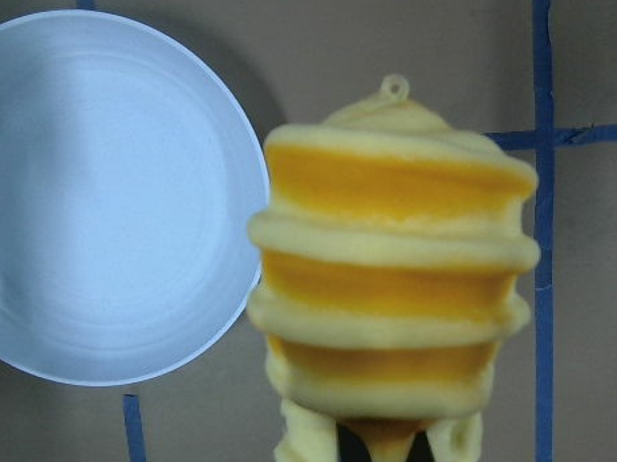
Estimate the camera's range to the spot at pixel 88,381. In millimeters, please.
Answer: The spot at pixel 88,381 sits about 347 mm away.
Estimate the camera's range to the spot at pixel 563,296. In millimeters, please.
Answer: The spot at pixel 563,296 sits about 347 mm away.
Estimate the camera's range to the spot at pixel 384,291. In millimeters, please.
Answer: The spot at pixel 384,291 sits about 123 mm away.
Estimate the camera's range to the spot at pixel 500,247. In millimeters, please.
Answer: The spot at pixel 500,247 sits about 126 mm away.
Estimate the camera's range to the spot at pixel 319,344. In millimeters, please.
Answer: The spot at pixel 319,344 sits about 126 mm away.
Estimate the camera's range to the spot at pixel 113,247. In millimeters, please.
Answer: The spot at pixel 113,247 sits about 361 mm away.
